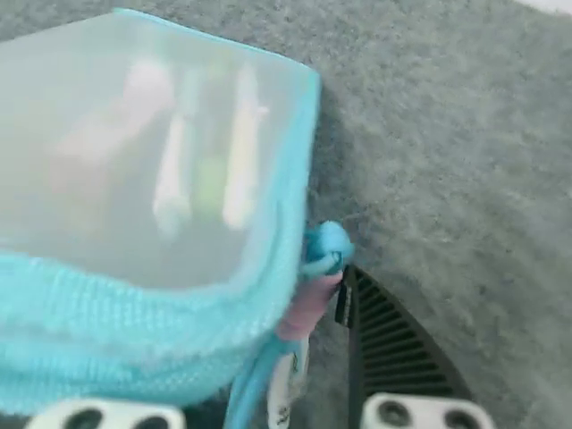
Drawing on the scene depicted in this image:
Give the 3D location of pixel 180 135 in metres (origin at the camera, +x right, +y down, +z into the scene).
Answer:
(-0.059, -0.042, 0.211)

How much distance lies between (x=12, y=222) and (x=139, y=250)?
60 millimetres

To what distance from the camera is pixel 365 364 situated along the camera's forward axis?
3.58 inches

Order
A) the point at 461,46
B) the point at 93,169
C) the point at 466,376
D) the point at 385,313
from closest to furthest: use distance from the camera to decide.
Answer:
the point at 385,313 < the point at 466,376 < the point at 93,169 < the point at 461,46

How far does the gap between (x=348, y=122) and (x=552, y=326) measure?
15.4 centimetres

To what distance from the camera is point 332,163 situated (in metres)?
0.235

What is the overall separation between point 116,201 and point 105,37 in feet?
0.398

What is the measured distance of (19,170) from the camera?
0.638 ft

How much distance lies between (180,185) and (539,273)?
186 millimetres

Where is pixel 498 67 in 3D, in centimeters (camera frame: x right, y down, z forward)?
(13.9, -10.1, 27.7)

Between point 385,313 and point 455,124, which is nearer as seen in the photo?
point 385,313

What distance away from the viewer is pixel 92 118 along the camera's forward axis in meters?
0.213

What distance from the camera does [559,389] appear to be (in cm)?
17.7

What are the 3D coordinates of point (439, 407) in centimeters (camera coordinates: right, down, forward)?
(2.7, 3.6, 7.6)

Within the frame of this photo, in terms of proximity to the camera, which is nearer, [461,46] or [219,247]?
[219,247]

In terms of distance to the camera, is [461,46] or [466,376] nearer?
[466,376]

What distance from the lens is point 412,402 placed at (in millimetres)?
75

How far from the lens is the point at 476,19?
0.292 metres

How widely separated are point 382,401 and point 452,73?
252mm

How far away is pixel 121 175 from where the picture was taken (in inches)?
7.79

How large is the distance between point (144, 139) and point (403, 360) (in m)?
0.171

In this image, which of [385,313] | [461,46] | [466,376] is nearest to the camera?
[385,313]

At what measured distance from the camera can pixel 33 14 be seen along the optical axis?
0.882ft
